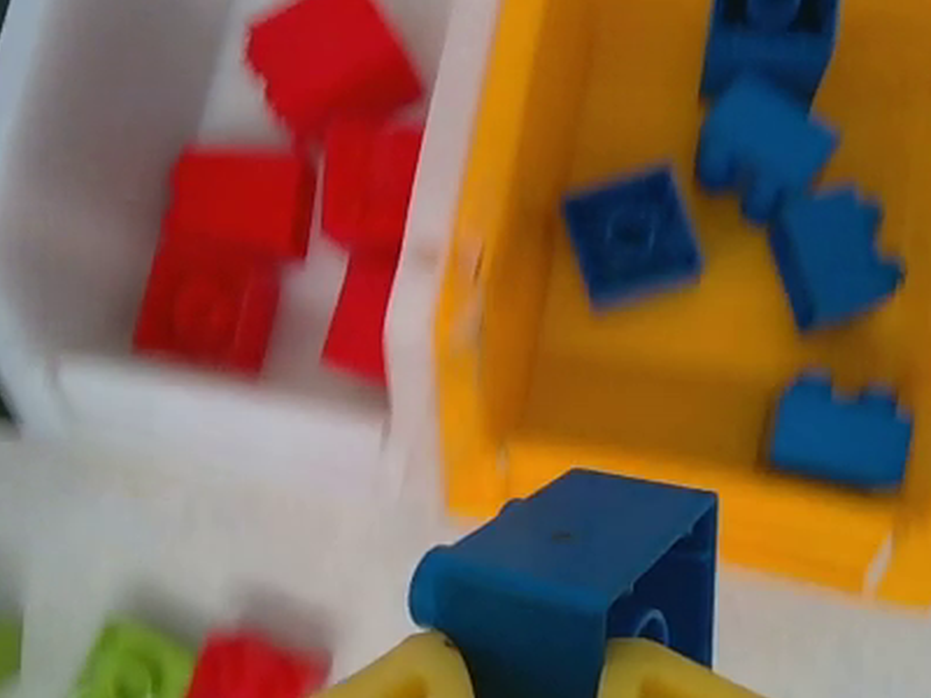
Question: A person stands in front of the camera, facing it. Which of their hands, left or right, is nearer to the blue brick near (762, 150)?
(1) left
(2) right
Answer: (1) left

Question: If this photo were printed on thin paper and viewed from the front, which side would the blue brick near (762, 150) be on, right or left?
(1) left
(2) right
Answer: (2) right

